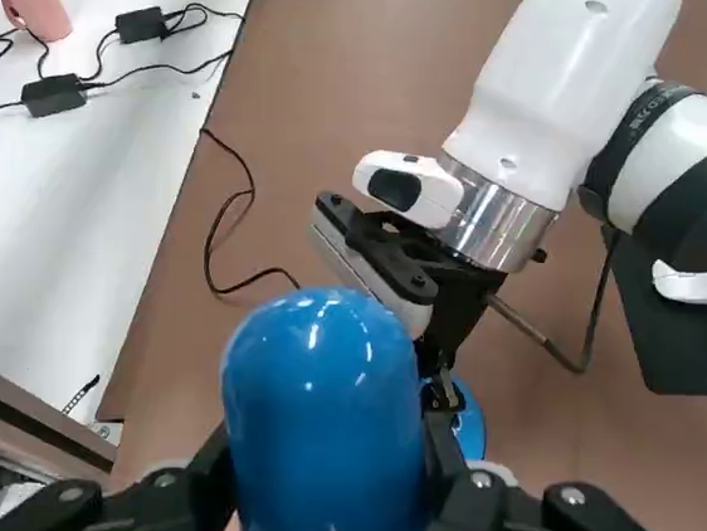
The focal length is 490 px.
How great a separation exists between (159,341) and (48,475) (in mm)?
168

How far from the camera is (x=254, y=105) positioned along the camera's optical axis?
757 millimetres

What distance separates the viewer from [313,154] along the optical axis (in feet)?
2.208

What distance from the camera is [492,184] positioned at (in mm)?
282

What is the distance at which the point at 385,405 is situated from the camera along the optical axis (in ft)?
0.372

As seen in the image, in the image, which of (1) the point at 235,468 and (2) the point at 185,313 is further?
(2) the point at 185,313

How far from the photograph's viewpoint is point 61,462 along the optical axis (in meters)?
0.372

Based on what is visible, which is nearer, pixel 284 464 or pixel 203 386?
pixel 284 464

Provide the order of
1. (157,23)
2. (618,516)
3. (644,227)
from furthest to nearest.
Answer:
(157,23)
(644,227)
(618,516)

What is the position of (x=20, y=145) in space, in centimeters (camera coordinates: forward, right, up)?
(76.9, -51.8, 18.7)

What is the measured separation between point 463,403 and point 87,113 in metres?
0.761

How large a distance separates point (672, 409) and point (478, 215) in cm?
29.4

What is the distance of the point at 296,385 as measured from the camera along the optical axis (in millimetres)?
108

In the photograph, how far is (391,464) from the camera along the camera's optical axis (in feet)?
0.382

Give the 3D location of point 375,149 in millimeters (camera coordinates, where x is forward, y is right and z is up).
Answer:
(666, 30, 158)

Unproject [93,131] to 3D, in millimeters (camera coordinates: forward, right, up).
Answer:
(769, -405, 209)

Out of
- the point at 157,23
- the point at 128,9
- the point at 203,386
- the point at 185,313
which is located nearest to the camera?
the point at 203,386

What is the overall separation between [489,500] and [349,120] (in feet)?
2.184

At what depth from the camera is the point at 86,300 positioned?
56.5 centimetres

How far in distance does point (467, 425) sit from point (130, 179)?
55.5cm

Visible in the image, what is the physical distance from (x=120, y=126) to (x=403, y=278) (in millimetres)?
687

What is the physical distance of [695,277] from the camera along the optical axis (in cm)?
48.4

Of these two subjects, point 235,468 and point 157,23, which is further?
point 157,23
